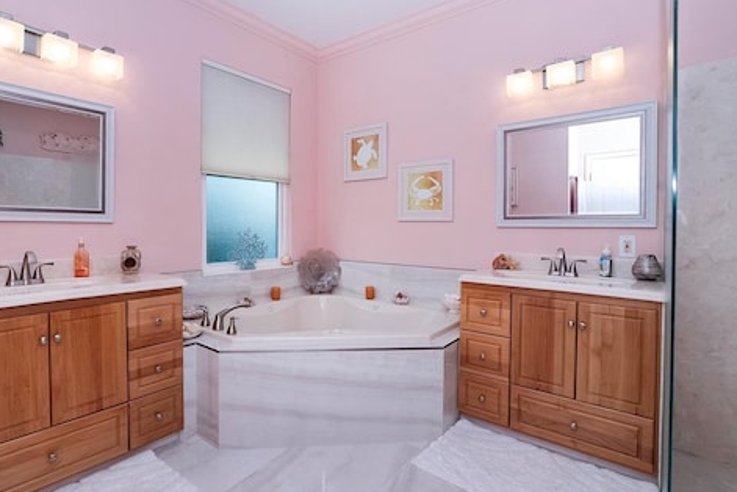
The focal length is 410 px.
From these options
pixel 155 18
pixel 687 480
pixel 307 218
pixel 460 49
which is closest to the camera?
pixel 687 480

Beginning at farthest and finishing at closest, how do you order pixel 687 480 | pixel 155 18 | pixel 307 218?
pixel 307 218
pixel 155 18
pixel 687 480

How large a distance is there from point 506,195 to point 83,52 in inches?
106

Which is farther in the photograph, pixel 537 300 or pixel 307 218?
pixel 307 218

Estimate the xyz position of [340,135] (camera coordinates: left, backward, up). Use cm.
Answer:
(26, -355, 97)

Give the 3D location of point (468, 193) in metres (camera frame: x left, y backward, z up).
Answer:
(-0.68, -2.95, 0.38)

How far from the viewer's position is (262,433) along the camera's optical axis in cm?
219

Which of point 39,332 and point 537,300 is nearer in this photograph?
point 39,332

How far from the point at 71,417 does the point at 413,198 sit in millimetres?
2470

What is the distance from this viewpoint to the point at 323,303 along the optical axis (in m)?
3.33

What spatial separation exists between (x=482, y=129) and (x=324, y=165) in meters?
1.42

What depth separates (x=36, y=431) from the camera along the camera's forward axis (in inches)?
63.7

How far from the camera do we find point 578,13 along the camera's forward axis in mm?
2535

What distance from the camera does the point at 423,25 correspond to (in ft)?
10.0

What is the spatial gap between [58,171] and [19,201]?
0.80ft

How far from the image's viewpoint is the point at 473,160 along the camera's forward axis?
2.92 m

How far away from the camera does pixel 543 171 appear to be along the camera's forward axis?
268 cm

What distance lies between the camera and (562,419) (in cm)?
224

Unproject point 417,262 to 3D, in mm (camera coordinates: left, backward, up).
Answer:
(-351, -3193, -117)

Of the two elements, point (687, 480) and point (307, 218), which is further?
point (307, 218)

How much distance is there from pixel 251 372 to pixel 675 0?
2231 mm

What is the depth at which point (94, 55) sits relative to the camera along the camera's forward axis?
213 centimetres

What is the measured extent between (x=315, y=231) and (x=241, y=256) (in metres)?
0.80
